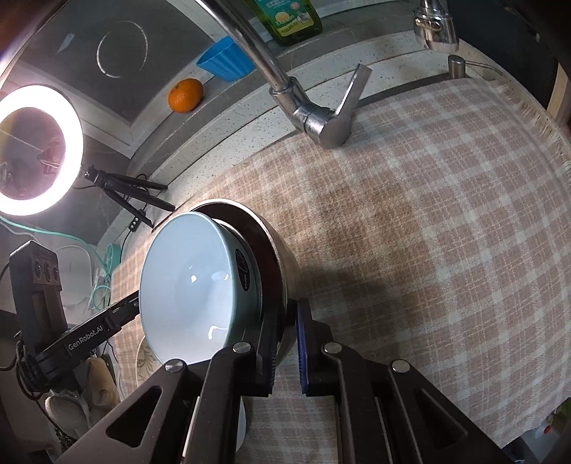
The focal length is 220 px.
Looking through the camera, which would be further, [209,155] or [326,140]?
[209,155]

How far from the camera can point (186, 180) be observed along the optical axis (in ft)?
1.374

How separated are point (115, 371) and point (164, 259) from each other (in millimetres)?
612

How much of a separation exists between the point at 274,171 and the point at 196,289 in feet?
0.578

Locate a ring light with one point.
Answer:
[36, 150]

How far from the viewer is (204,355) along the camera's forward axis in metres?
0.123

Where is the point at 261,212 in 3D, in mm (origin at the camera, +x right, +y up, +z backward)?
(-30, 41, -253)

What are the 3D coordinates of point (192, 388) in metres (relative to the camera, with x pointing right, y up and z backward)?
(-0.034, -0.050, -0.062)

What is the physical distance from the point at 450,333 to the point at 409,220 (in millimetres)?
108

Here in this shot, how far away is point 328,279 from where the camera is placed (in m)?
0.200

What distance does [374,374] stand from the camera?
2.59 inches

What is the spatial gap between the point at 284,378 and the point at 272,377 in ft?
0.499

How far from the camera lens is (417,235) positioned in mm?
171

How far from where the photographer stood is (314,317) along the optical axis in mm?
197

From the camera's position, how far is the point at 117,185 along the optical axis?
0.314 m

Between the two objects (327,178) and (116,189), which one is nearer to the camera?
(327,178)

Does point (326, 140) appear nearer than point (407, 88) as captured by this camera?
Yes

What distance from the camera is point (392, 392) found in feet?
0.182
